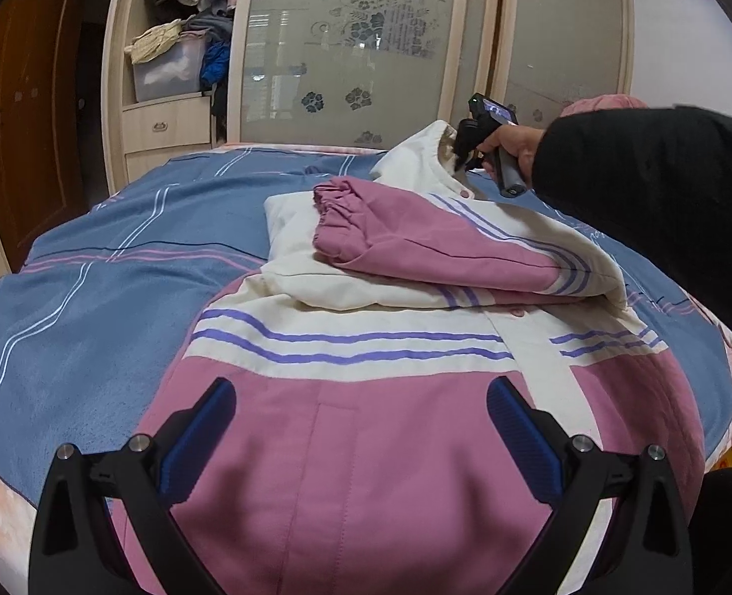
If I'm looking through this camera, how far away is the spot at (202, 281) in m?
about 0.255 meters

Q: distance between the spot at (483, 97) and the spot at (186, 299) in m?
about 0.520 meters

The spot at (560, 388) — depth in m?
about 0.201 meters

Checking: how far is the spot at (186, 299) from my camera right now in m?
about 0.230 meters

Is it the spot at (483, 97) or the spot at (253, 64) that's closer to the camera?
the spot at (483, 97)

